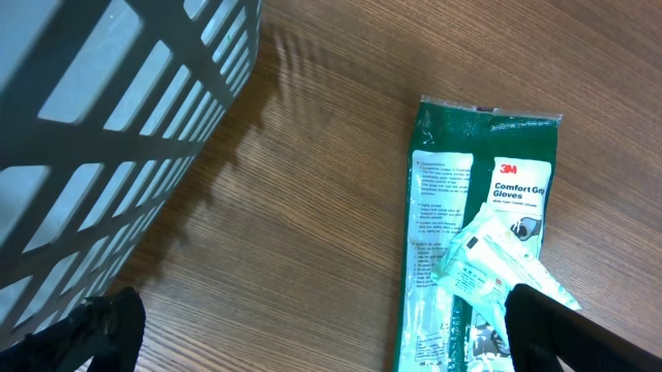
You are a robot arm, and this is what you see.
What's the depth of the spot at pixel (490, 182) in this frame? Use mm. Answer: I'd say 289 millimetres.
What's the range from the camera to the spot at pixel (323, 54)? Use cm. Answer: Close to 28.3 centimetres.
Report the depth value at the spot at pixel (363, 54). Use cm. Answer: The camera is 28.6 centimetres from the spot at pixel (363, 54).
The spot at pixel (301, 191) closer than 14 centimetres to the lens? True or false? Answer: False
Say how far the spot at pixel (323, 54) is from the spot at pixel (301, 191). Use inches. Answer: Around 4.6 inches.
